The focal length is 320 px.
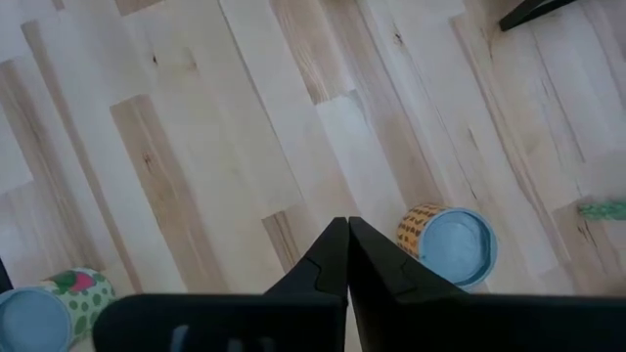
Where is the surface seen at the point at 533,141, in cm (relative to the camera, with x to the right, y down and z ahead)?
(21.5, -3.8, 31.2)

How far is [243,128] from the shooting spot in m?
0.30

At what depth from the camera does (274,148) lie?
0.989 ft

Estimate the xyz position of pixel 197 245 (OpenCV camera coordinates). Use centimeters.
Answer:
(-11.4, 6.3, 29.7)

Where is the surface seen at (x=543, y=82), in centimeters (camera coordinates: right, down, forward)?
(22.6, -9.7, 31.3)

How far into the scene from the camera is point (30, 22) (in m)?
0.29

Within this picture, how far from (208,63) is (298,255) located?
0.20 m

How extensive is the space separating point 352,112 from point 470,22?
0.490 feet

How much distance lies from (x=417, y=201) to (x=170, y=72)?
0.875 feet

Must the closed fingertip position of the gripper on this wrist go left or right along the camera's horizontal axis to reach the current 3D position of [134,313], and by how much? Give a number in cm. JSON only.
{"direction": "left", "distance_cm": 3.0}

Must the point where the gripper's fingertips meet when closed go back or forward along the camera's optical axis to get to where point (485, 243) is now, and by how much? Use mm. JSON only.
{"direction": "forward", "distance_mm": 145}

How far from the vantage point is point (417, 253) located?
0.818 ft

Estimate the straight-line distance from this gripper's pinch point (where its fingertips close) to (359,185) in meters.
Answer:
0.20

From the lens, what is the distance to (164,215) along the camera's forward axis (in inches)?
11.67

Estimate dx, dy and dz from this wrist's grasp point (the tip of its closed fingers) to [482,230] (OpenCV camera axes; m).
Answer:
(0.123, 0.023, 0.145)

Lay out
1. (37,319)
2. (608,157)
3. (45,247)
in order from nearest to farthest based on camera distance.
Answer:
1. (37,319)
2. (45,247)
3. (608,157)

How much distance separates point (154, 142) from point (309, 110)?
5.92 inches

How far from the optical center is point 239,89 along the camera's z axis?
0.986 ft

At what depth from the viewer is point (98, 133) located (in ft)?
0.97

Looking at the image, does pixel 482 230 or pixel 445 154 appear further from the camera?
pixel 445 154

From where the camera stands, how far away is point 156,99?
297mm

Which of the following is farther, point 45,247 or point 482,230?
point 45,247

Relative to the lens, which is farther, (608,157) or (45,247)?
(608,157)

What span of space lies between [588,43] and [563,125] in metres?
0.09

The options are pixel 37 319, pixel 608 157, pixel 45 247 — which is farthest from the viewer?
pixel 608 157

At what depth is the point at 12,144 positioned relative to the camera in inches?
11.47

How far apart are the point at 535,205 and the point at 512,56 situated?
0.495 feet
